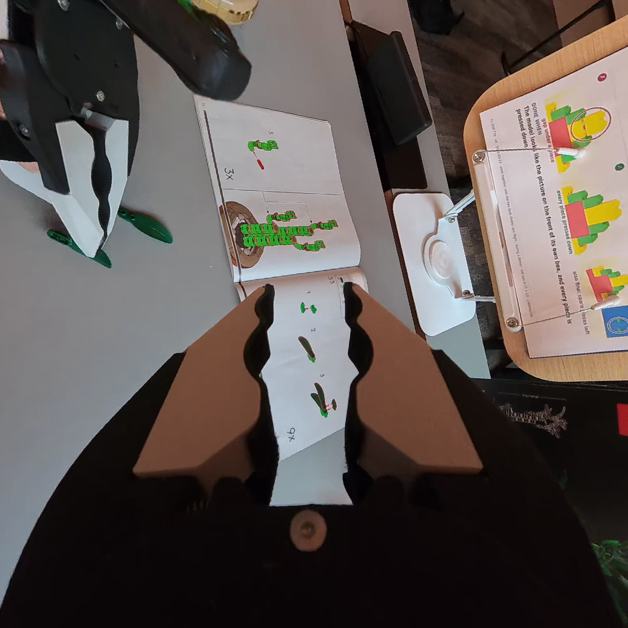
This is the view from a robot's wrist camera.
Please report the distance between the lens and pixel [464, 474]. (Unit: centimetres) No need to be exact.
6 centimetres
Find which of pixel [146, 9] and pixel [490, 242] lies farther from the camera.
pixel [490, 242]
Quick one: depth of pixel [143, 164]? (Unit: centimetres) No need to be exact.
28 centimetres
